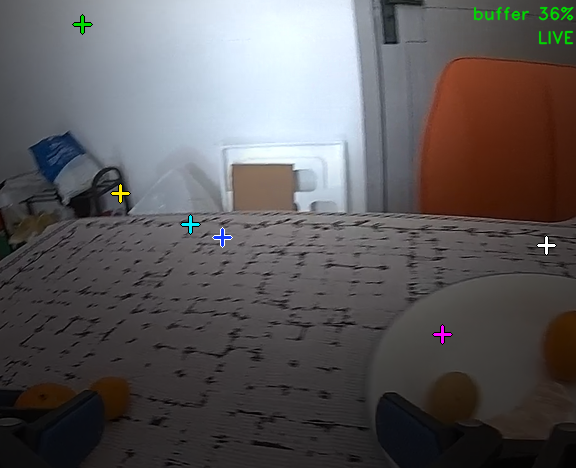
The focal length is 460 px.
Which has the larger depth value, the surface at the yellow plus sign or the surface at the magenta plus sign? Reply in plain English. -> My answer is the surface at the yellow plus sign.
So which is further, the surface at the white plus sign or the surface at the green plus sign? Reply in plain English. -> The surface at the green plus sign is deeper.
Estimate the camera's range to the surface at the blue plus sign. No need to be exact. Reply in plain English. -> Depth: 0.45m.
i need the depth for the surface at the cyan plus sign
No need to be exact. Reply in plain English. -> Approximately 0.49m.
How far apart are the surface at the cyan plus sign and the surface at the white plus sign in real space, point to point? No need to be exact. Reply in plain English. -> That's roughly 0.36m.
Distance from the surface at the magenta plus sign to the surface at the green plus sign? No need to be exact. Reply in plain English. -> roughly 1.95m
